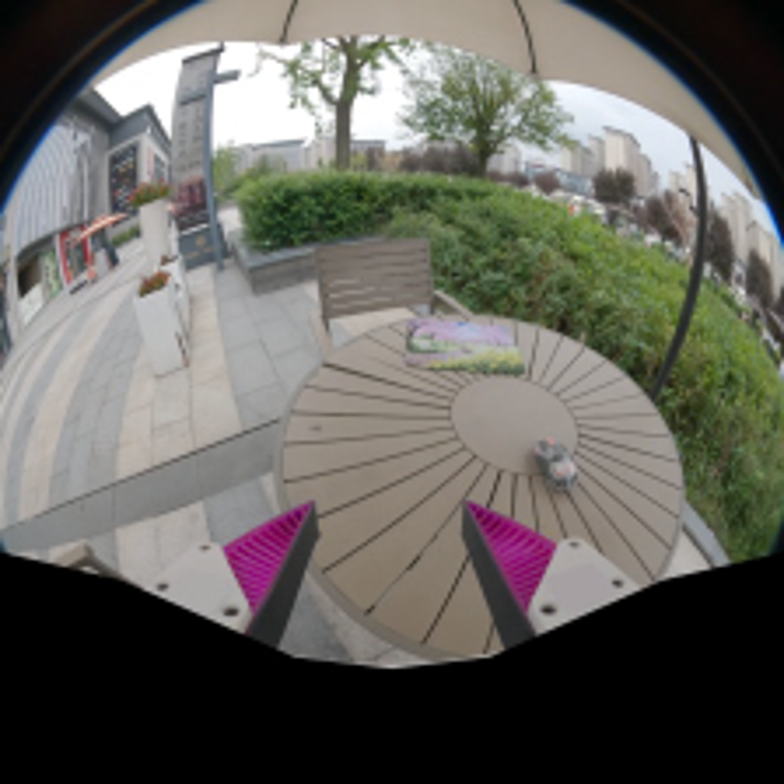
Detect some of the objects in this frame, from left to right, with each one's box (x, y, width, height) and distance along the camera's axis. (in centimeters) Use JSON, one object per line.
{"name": "white planter", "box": [133, 280, 56, 94], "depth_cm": 181.9}
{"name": "white planter", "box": [154, 256, 35, 76], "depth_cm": 226.9}
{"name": "green tree", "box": [214, 144, 24, 52], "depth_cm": 353.0}
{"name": "brown wooden chair", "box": [312, 238, 160, 116], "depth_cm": 118.9}
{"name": "colorful picture book", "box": [406, 318, 119, 56], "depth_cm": 73.5}
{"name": "gray toy car", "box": [536, 438, 42, 52], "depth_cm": 43.5}

